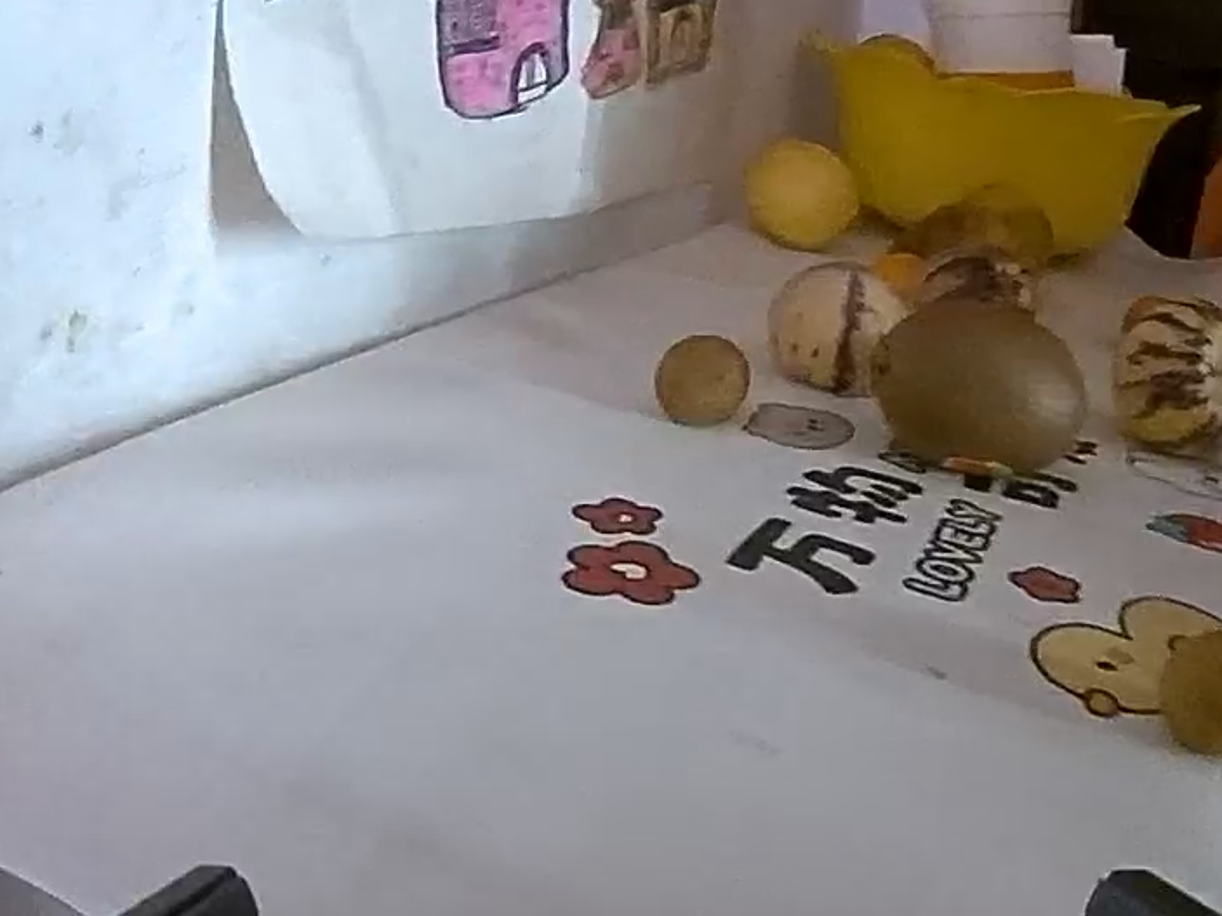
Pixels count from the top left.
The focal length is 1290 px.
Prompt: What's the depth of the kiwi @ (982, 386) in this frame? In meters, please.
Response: 0.360 meters or so.

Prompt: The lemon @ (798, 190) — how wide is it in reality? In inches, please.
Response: Best guess: 2.3 inches.

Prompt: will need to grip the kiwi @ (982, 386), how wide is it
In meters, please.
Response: Around 0.064 meters, I'd say.

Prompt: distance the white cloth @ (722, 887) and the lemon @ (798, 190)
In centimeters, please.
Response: Approximately 48.3 centimeters.

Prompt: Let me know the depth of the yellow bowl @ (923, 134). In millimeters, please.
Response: It's roughly 638 millimeters from the lens.

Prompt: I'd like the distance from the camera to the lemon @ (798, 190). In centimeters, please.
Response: Depth: 62.0 centimeters.

